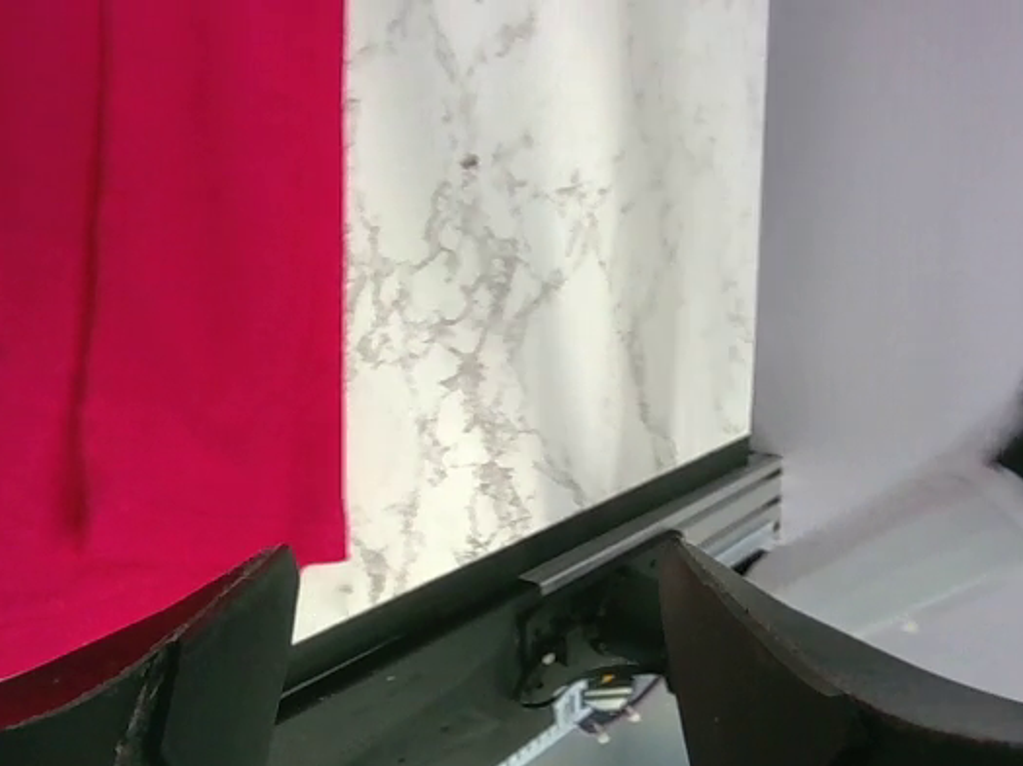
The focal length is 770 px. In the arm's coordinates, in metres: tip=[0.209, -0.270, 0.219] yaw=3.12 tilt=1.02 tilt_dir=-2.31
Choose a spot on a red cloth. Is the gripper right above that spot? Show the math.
Red cloth: at (96, 184)
Going straight down, the gripper lands at: (86, 455)
Gap right in the image ≈ 0.011 m
Gap up in the image ≈ 0.099 m
Image right, in the arm's axes = (cos(yaw), sin(yaw)) = (cos(3.12), sin(3.12)) = (-1.000, 0.022)
Image up, in the arm's axes = (-sin(yaw), cos(yaw)) = (-0.022, -1.000)
Move = gap right × image right + gap up × image up = 0.011 × (-1.000, 0.022) + 0.099 × (-0.022, -1.000) = (-0.013, -0.099) m
Goal = tip + move = (0.209, -0.270) + (-0.013, -0.099) = (0.196, -0.369) m
Distance to move = √((-0.013)² + (-0.099)²) = 0.100 m
Lined up (within 0.02 m)? 0.100 ≥ 0.02, so no
